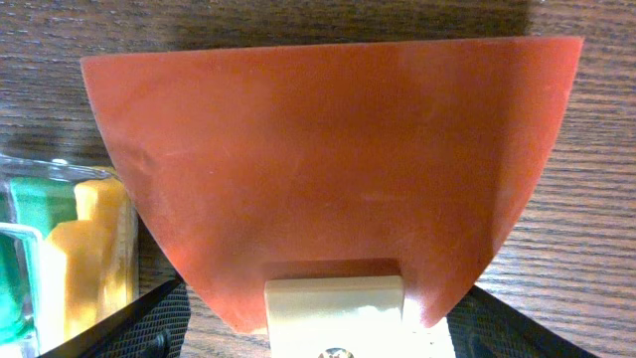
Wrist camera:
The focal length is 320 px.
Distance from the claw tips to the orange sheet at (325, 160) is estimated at 1.8 in.
